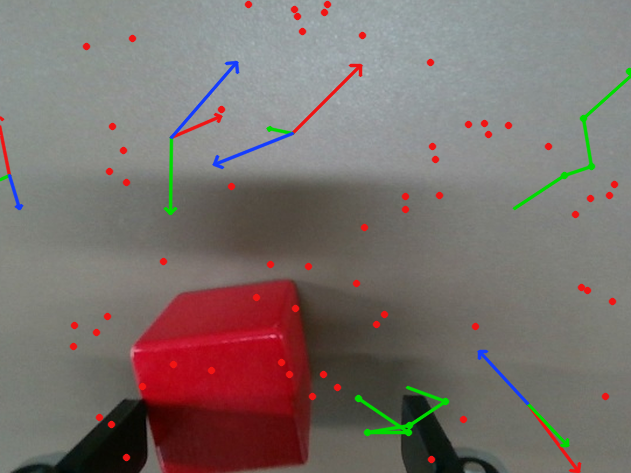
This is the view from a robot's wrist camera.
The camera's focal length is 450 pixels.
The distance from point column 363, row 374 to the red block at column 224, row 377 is 2.8 inches.
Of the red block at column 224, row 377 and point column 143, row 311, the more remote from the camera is point column 143, row 311.
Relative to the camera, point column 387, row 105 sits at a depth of 6.5 inches.
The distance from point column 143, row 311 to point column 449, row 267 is 5.0 inches.
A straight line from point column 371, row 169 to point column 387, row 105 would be 0.9 inches long.
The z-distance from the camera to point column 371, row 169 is 6.7 inches.
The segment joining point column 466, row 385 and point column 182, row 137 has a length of 6.1 inches.
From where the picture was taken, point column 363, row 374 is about 7.6 inches away.
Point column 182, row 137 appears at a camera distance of 6.6 inches.
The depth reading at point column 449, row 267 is 7.1 inches.
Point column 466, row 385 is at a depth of 7.6 inches.
